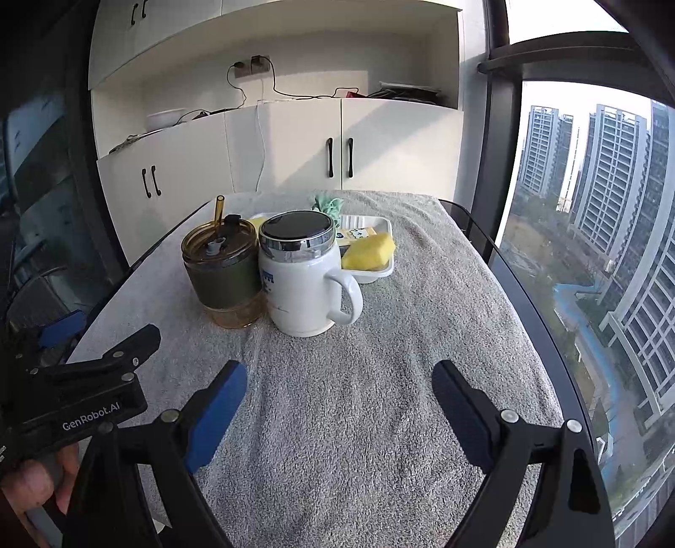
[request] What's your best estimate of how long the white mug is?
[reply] about 5.3 in
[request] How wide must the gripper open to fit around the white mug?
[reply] about 3.2 in
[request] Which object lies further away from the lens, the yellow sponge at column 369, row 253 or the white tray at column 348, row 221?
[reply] the white tray
